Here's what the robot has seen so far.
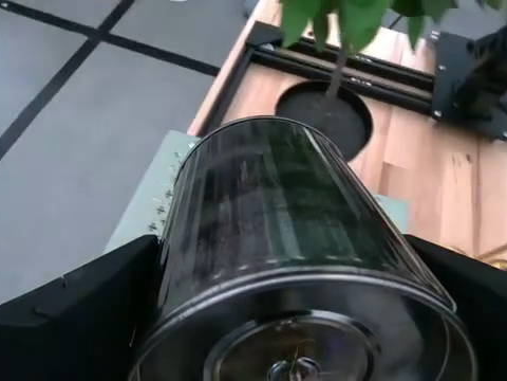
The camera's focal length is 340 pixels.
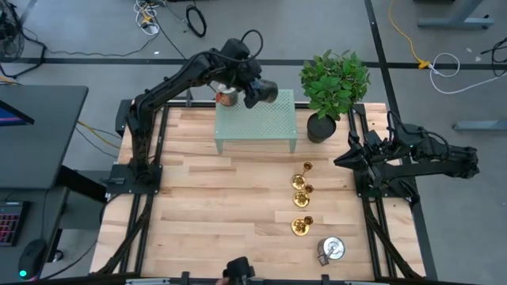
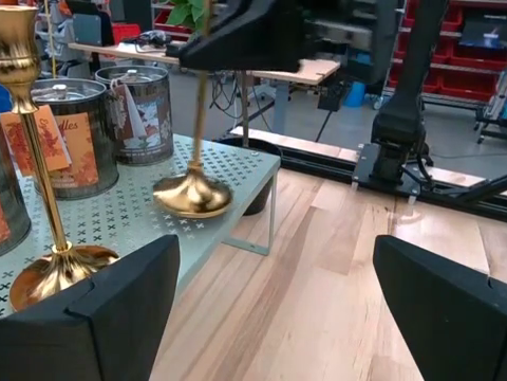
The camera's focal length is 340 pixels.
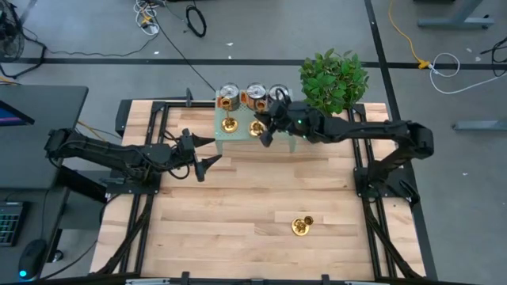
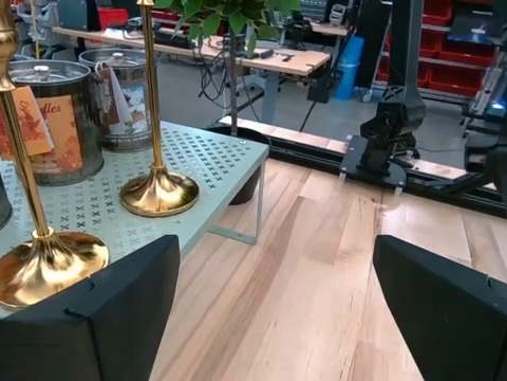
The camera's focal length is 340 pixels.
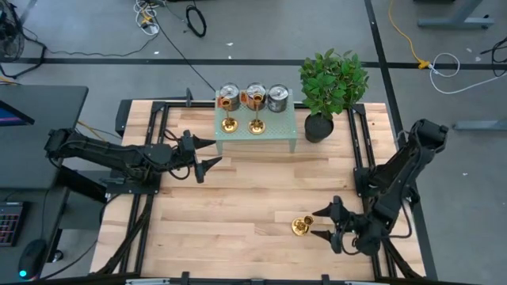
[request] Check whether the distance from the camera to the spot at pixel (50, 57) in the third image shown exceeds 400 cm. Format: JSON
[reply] {"estimate": false}
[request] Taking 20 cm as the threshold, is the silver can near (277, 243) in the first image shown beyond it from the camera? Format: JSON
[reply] {"estimate": false}
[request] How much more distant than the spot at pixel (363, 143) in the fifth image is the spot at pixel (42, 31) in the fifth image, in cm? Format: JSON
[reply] {"estimate_cm": 155.1}
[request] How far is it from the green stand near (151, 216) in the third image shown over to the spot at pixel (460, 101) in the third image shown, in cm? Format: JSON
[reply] {"estimate_cm": 461.0}
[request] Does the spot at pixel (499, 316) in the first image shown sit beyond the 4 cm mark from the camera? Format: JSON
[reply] {"estimate": true}
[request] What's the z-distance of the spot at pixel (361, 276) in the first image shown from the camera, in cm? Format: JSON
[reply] {"estimate_cm": 6.6}
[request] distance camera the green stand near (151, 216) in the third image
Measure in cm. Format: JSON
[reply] {"estimate_cm": 29.3}
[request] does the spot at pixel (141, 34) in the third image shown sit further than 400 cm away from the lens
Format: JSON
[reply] {"estimate": false}
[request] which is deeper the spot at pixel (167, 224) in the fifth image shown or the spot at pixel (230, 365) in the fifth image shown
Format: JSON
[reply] {"estimate": "spot at pixel (230, 365) in the fifth image shown"}
